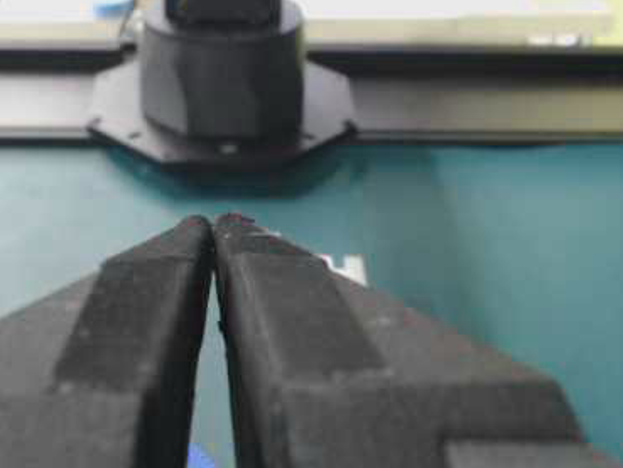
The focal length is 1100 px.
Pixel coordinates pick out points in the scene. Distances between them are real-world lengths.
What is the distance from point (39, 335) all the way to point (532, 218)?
67.0 cm

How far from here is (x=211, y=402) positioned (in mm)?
571

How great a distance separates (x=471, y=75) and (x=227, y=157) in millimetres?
290

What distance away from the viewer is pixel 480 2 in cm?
112.7

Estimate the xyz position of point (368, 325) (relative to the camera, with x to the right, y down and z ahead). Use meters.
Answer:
(0.005, 0.009, 0.103)

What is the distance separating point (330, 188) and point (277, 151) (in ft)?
0.149

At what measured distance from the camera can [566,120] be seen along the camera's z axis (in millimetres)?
877

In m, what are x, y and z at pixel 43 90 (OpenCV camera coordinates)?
(-0.223, -0.120, 0.900)

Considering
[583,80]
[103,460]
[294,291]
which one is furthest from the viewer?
[583,80]

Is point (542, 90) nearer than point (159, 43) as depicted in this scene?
No

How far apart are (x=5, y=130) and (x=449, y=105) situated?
352 mm

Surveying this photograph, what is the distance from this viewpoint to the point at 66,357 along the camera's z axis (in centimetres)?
9.2

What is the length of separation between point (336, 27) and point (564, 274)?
1.549 feet

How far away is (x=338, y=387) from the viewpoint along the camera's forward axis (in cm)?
8.5

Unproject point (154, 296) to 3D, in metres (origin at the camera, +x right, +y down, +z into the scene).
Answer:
(-0.016, 0.007, 0.115)

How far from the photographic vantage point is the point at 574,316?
651mm

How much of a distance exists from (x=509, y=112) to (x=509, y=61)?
0.086 metres

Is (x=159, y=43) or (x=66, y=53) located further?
(x=66, y=53)

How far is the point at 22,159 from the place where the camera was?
797 mm

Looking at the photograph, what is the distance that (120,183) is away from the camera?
76.9cm

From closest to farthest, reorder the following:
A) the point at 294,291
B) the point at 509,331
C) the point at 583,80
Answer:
the point at 294,291 → the point at 509,331 → the point at 583,80

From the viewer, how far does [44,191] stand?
2.480ft

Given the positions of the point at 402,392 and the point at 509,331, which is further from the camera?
the point at 509,331
